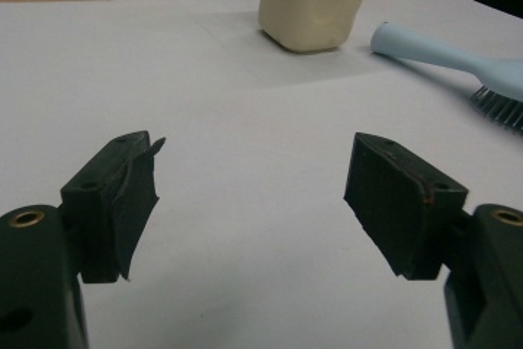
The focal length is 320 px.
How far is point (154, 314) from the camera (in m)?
0.125
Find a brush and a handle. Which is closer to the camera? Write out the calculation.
Brush: at (507, 99), depth ≈ 26.4 cm
Handle: at (398, 42), depth ≈ 31.6 cm
Comparison: 26.4 < 31.6
Closer to the camera: brush
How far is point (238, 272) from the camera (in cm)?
14.2
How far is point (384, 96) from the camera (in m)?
0.278
